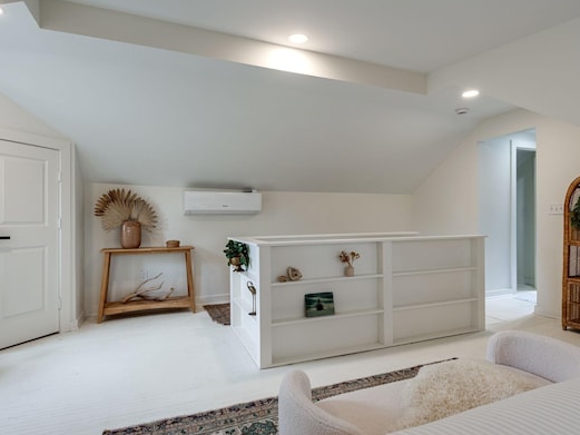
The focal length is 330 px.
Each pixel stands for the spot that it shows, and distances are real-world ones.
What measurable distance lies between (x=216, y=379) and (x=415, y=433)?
6.47ft

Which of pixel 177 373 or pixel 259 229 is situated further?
pixel 259 229

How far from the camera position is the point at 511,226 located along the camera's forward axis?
4652mm

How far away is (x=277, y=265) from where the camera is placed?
8.57ft

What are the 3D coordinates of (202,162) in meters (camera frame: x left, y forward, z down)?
(1.05, 3.91, -0.65)

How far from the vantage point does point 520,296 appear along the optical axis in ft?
14.9

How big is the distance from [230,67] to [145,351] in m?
2.44

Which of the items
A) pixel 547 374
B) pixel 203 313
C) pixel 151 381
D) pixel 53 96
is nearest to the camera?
pixel 547 374

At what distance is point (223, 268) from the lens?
4.42 metres

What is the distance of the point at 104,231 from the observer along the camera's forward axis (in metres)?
3.87

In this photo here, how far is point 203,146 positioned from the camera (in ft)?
12.1

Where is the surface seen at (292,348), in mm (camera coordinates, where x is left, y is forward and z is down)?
(-16, 2585, 1033)

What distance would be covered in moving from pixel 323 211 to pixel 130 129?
279 cm

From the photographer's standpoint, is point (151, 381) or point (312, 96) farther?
point (312, 96)

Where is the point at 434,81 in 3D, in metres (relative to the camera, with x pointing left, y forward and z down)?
(-1.40, 3.20, -1.31)

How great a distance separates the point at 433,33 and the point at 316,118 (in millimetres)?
1405

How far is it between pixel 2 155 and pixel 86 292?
1.72 meters

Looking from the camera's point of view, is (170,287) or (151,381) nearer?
(151,381)

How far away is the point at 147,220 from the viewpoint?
4.04m

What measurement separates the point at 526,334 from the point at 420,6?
198 centimetres

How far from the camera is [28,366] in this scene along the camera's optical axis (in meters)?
2.44

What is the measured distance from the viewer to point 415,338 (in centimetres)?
294

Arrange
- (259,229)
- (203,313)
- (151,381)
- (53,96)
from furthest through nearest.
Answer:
(259,229)
(203,313)
(53,96)
(151,381)
